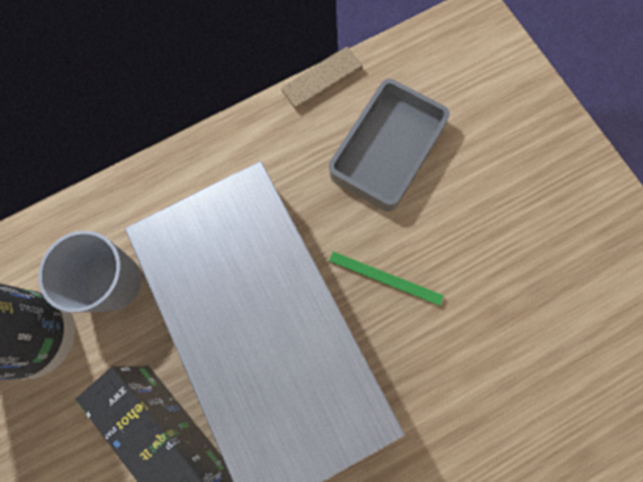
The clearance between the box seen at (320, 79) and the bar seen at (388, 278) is 12.4 cm.
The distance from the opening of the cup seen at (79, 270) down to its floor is 4.9 cm.
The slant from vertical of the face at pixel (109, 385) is 90°.
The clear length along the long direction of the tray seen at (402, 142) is 8.6 cm.
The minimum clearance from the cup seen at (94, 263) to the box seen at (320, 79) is 17.5 cm.
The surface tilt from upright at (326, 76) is 89°.
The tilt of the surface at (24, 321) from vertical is 0°.
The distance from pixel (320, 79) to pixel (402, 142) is 8.7 cm.
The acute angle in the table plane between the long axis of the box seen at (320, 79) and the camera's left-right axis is 34°.
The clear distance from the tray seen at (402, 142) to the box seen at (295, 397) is 4.4 cm.
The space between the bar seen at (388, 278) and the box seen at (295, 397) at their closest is 1.2 cm.
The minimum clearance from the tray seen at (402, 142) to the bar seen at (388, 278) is 4.6 cm.
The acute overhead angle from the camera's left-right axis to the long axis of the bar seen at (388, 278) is 23°.
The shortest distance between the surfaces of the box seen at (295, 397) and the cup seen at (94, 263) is 1.0 cm.
